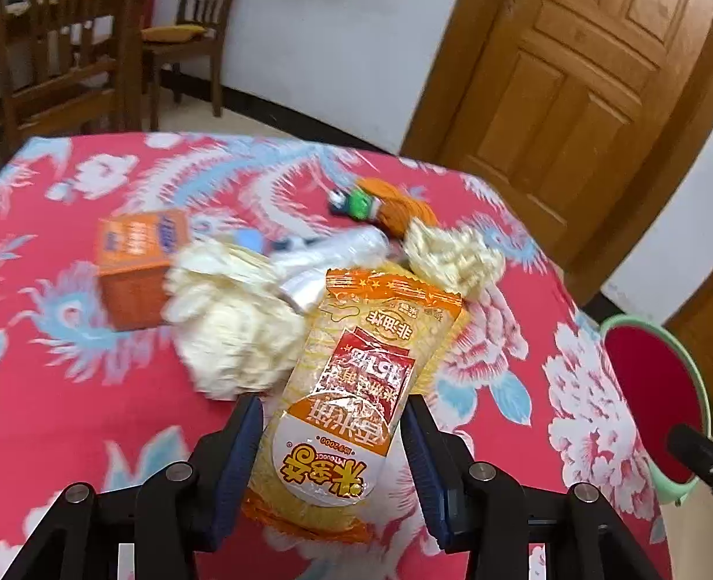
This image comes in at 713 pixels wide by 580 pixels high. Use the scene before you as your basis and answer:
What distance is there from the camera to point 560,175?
4.261 ft

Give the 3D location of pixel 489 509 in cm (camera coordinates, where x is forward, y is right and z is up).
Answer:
(6.2, 2.9, -4.6)

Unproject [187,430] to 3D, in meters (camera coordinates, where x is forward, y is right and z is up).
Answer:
(0.143, -0.077, -0.064)

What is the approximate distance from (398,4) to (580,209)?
1.105 meters

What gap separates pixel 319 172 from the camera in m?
0.323

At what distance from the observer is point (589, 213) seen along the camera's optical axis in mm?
1292

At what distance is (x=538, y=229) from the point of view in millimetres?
1470

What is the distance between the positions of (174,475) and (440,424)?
0.486ft

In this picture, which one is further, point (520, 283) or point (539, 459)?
point (520, 283)

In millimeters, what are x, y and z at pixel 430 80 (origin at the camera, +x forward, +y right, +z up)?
(1145, 279, 770)

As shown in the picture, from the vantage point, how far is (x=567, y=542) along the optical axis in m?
0.053

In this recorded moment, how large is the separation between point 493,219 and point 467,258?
15.9 centimetres

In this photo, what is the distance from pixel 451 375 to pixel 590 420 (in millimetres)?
127

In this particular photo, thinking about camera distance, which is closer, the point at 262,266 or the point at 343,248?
the point at 262,266

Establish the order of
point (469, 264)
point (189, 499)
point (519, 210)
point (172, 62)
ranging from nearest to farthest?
point (189, 499), point (469, 264), point (172, 62), point (519, 210)

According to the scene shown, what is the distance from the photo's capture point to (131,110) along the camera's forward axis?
980mm

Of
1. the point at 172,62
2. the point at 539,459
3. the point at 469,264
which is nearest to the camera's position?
the point at 539,459

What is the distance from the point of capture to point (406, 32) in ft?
3.545

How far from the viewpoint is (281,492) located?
98 mm

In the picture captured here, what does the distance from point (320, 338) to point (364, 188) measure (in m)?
0.196

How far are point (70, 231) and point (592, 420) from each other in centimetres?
40.8

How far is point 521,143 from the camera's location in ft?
4.368

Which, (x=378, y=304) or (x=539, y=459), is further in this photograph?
(x=539, y=459)
